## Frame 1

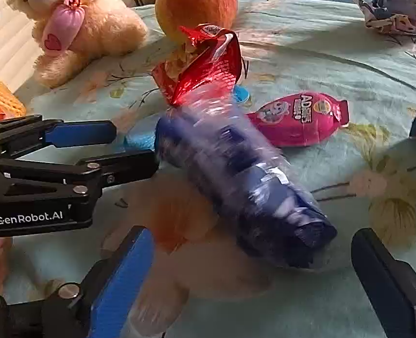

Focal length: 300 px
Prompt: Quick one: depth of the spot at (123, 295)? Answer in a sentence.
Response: The distance between the lens and the spot at (123, 295) is 90 millimetres.

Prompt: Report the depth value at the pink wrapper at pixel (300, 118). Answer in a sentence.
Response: Seen from the camera, the pink wrapper at pixel (300, 118) lies at a depth of 167 millimetres.

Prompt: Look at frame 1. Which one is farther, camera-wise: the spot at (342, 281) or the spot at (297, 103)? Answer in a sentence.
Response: From the camera's viewpoint, the farther of the spot at (342, 281) and the spot at (297, 103) is the spot at (297, 103).

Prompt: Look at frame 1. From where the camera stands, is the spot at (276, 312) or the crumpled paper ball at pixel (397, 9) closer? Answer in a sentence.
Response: Out of the spot at (276, 312) and the crumpled paper ball at pixel (397, 9), closest to the camera is the spot at (276, 312).

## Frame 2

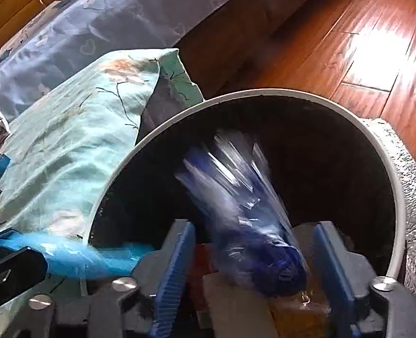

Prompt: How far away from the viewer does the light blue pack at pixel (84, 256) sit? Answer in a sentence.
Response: The distance between the lens and the light blue pack at pixel (84, 256) is 156 millimetres.

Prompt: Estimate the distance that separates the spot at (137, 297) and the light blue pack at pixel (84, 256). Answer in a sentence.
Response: The 3D distance between the spot at (137, 297) and the light blue pack at pixel (84, 256) comes to 91 millimetres.

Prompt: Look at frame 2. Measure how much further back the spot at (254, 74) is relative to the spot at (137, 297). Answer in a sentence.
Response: The distance from the camera to the spot at (254, 74) minus the distance to the spot at (137, 297) comes out to 927 millimetres.

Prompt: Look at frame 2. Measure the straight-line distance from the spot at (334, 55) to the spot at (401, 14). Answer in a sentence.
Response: A straight line from the spot at (334, 55) to the spot at (401, 14) would be 390 millimetres long.

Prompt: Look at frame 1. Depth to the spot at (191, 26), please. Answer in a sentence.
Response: The spot at (191, 26) appears at a camera distance of 271 millimetres.

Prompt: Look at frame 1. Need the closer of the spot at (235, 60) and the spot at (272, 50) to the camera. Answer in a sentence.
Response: From the camera's viewpoint, the closer of the spot at (235, 60) and the spot at (272, 50) is the spot at (235, 60).

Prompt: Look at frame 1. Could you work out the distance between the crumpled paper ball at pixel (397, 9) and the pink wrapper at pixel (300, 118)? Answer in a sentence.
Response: A string stretched from the crumpled paper ball at pixel (397, 9) to the pink wrapper at pixel (300, 118) would measure 149 millimetres.

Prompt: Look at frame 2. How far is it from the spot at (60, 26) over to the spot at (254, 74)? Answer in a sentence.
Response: The distance separating the spot at (60, 26) and the spot at (254, 74) is roughly 663 millimetres.

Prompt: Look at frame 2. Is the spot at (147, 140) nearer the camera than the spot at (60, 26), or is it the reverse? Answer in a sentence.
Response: Comparing how far the spot at (147, 140) and the spot at (60, 26) are from the camera, the nearer is the spot at (147, 140).

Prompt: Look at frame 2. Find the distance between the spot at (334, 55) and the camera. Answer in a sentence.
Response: The depth of the spot at (334, 55) is 899 millimetres.

